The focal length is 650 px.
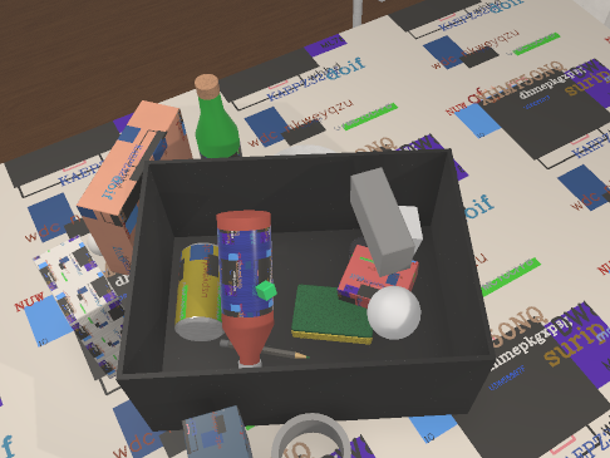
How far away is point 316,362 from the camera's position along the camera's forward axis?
860 mm

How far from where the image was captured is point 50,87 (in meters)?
2.21

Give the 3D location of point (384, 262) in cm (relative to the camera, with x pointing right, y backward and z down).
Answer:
(9.6, -77.5, 4.1)

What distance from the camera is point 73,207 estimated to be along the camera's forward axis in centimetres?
102.6

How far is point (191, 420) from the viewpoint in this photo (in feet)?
2.28

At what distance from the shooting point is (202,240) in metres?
0.98

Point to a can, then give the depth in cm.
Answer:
(198, 294), 85.0 cm

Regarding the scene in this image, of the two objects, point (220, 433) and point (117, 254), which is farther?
point (117, 254)

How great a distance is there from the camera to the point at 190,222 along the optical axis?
95.5cm

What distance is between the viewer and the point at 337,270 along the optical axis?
0.94m

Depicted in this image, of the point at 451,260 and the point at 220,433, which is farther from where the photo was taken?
the point at 451,260

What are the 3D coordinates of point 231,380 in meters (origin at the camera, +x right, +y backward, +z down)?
(-0.078, -0.693, 0.163)

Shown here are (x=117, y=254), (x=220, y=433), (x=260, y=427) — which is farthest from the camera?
(x=117, y=254)

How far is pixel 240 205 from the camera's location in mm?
924

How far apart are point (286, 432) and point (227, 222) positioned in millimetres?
259

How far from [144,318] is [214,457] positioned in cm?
19.9

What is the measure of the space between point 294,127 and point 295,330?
397mm

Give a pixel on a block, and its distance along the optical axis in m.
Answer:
(380, 222), 0.775 m

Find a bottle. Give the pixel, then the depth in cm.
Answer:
[244,279], 78.9 cm

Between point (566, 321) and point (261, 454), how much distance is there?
1.486 feet
